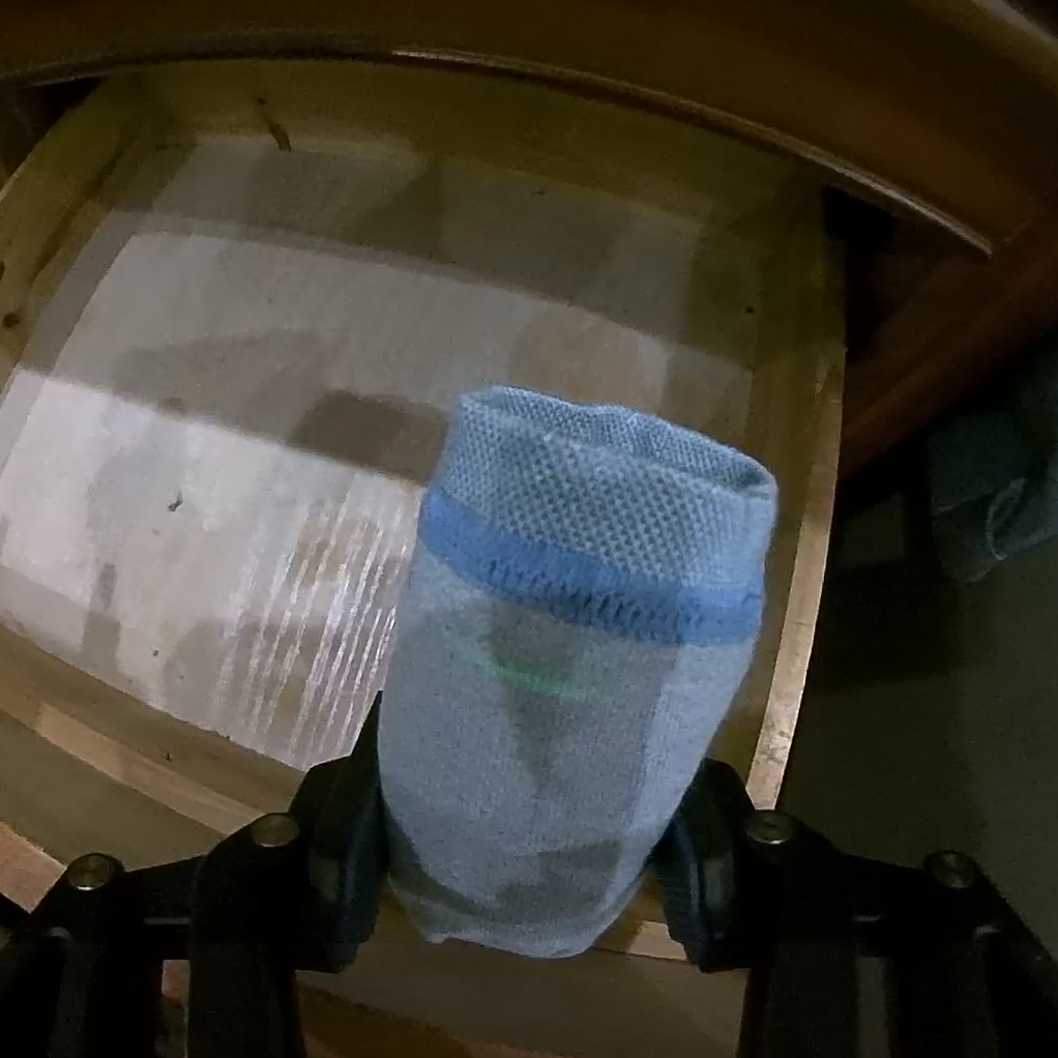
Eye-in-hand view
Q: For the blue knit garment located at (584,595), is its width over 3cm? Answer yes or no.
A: yes
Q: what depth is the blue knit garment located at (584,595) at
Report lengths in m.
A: 0.069m
